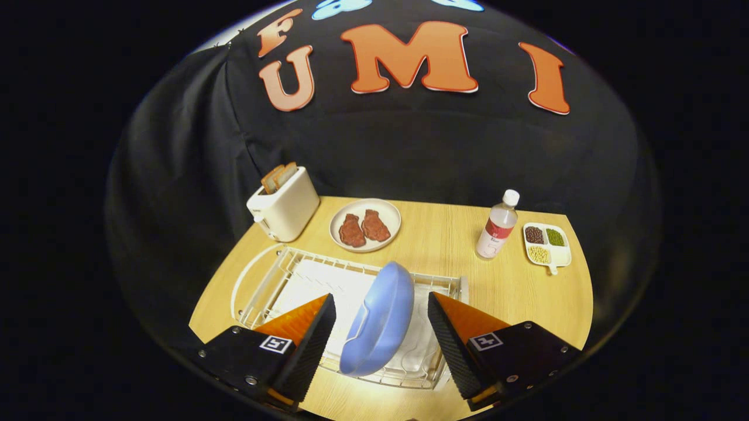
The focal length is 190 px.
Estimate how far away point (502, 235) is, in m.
0.311
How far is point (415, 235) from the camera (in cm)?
47.4
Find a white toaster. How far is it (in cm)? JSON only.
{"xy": [285, 211], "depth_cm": 46.0}
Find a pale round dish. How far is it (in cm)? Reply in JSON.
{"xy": [361, 208], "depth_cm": 57.5}
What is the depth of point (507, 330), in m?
0.064
